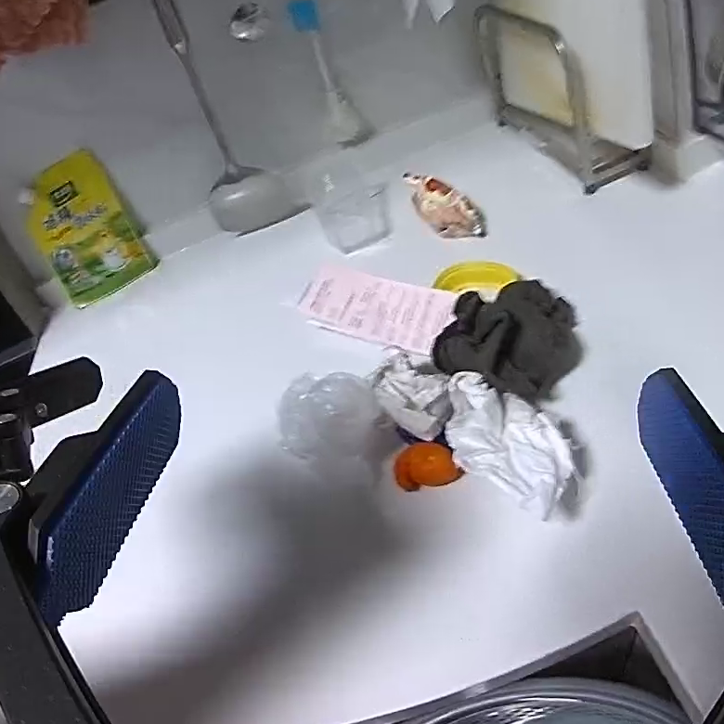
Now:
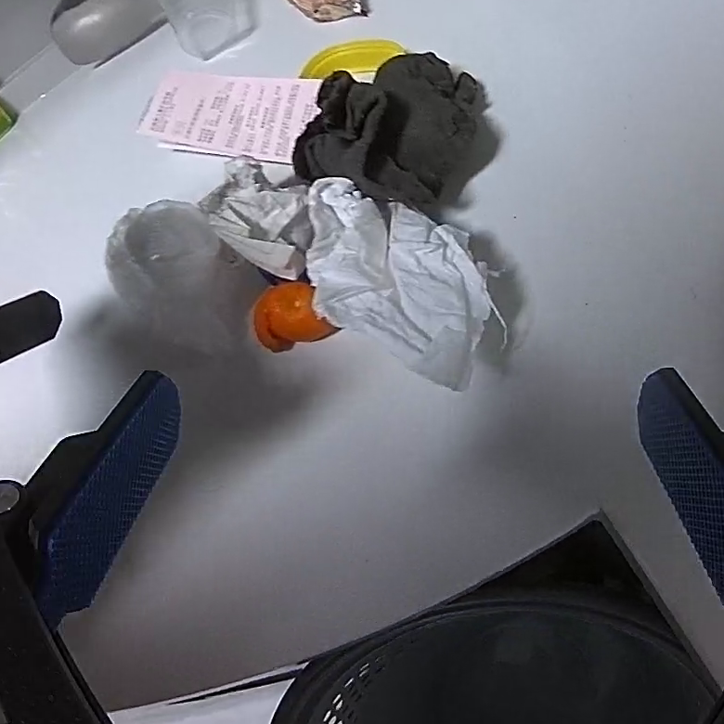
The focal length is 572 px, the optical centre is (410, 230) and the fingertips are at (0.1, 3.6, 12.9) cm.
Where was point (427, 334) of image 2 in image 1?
[529, 484]
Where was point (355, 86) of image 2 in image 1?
[484, 305]
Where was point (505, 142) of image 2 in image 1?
[588, 353]
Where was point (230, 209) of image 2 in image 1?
[391, 386]
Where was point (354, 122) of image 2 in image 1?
[481, 331]
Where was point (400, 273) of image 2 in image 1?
[512, 442]
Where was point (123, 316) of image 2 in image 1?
[282, 452]
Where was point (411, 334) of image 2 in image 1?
[518, 483]
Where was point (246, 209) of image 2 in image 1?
[404, 387]
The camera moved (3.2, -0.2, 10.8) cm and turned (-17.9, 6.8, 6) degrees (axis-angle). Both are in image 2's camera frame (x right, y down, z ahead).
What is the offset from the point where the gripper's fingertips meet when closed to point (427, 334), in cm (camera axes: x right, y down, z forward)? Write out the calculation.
In image 1: (529, 484)
Lens distortion: too large to triangulate
Estimated depth ~ 21.5 cm
Right of the camera = (x - centre x) * depth / focal length = (427 - 410) * 21.5 / 572 = 0.6 cm
Down from the camera = (y - centre y) * depth / focal length = (334 - 230) * 21.5 / 572 = 3.9 cm
Offset = (right, down, depth) - fingertips = (0.6, 3.9, 21.5) - (0.1, 3.6, 12.9) = (0.5, 0.3, 8.6) cm
Between the fingers? no
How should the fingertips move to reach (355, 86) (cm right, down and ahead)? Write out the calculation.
In image 1: (484, 305)
Lens distortion: small
Without the rotation = (484, 305) rotated by (17.9, -6.8, -6) degrees = (414, 120)
Disparity in x = 414 - 355 = 59 px
Pixels from centre = 414 - 410 = 4 px
Depth = (focal length * move right - pixels from centre * move ahead) / disparity = (572 * 3.2 - 4 * 10.8) / 59 = (1830.4 - 43.2) / 59 = 1787.2 / 59 = 30.3 cm
Right of the camera ~ -3.0 cm
Down from the camera ~ -7.8 cm
Offset = (right, down, depth) - fingertips = (-3.0, -7.8, 30.3) - (0.1, 3.6, 12.9) = (-3.1, -11.4, 17.4) cm
Between the fingers? no
